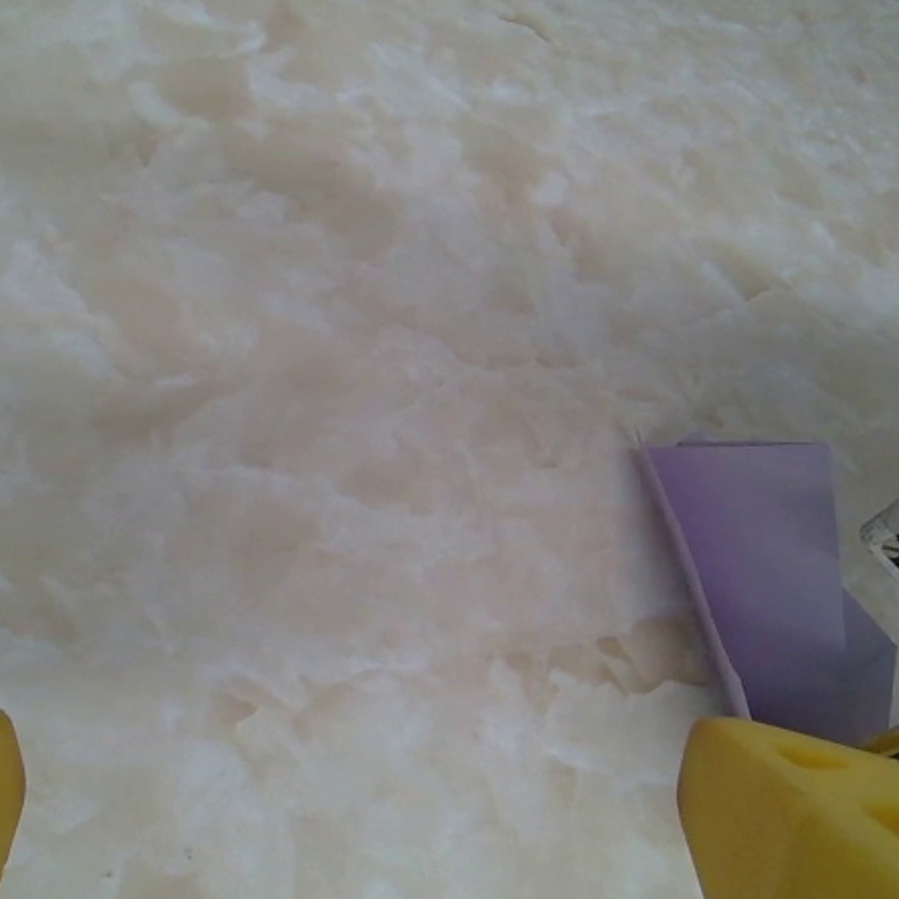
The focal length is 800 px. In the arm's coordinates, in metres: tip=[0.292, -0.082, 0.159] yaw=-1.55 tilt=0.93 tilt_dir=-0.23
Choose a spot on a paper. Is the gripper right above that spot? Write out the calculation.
Paper: at (805, 661)
Going straight down, the gripper lands at: (185, 799)
Gap right in the image ≈ 0.224 m
Gap up in the image ≈ 0.050 m
Image right, in the arm's axes = (cos(yaw), sin(yaw)) = (cos(-1.55), sin(-1.55)) = (0.021, -1.000)
Image up, in the arm's axes = (-sin(yaw), cos(yaw)) = (1.000, 0.021)
Move = gap right × image right + gap up × image up = 0.224 × (0.021, -1.000) + 0.050 × (1.000, 0.021) = (0.055, -0.223) m
Goal = tip + move = (0.292, -0.082) + (0.055, -0.223) = (0.347, -0.305) m
Length of the move = √(0.055² + (-0.223)²) = 0.230 m
Lined up (within 0.02 m)? 0.230 ≥ 0.02, so no
